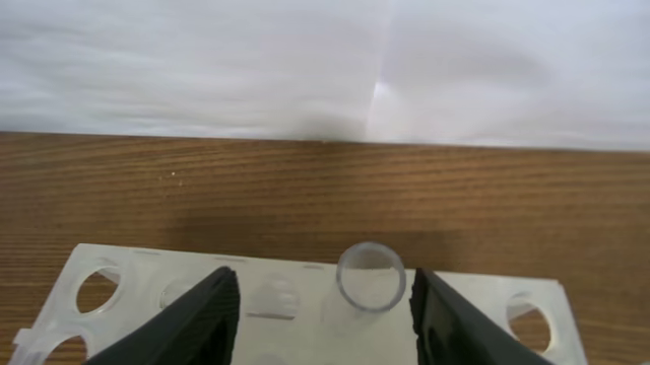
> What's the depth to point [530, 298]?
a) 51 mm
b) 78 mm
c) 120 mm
c
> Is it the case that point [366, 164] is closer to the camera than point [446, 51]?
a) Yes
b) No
b
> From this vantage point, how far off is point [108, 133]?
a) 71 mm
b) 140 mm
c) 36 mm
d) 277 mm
d
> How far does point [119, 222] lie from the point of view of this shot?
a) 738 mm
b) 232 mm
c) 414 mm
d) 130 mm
b
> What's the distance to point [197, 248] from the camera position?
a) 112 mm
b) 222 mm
b
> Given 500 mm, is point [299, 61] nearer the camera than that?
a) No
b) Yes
b
